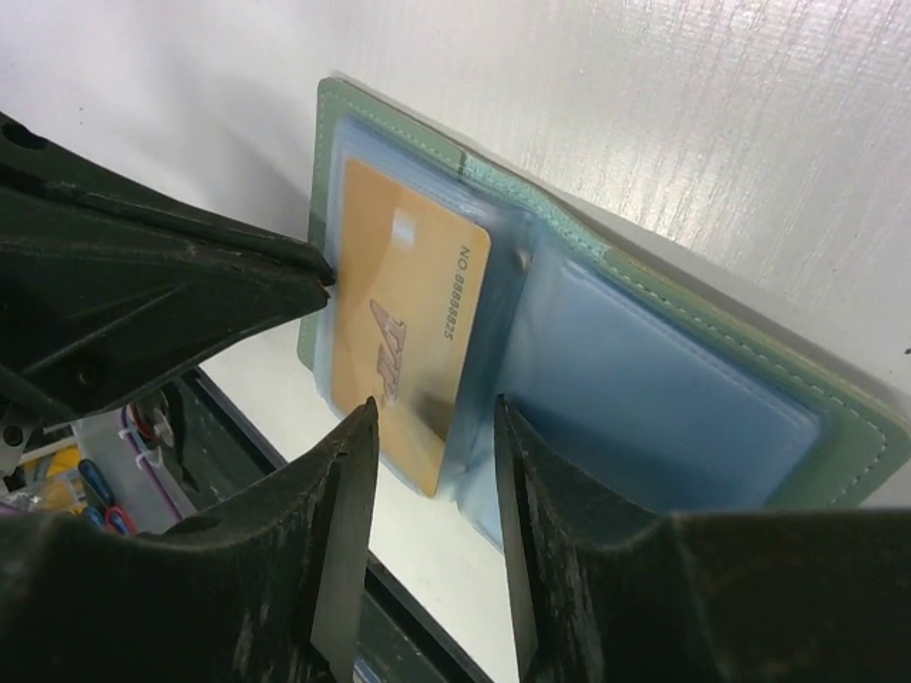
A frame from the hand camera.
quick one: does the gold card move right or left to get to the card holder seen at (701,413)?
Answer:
Right
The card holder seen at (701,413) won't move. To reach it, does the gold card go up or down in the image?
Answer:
Down
